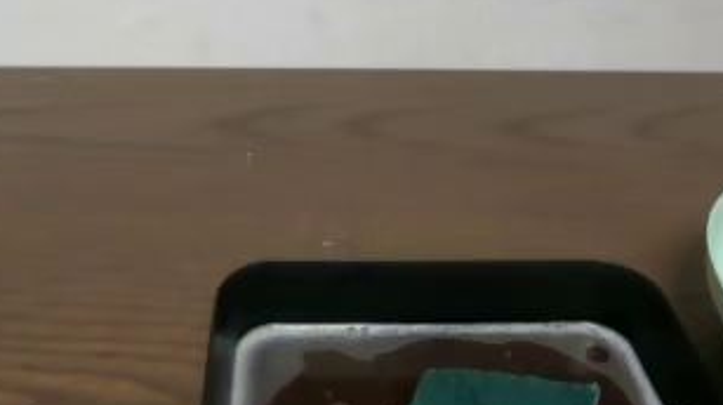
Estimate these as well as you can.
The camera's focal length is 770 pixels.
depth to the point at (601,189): 47.1 centimeters
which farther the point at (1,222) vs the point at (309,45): the point at (309,45)
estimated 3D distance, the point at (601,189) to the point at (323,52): 23.8 centimeters
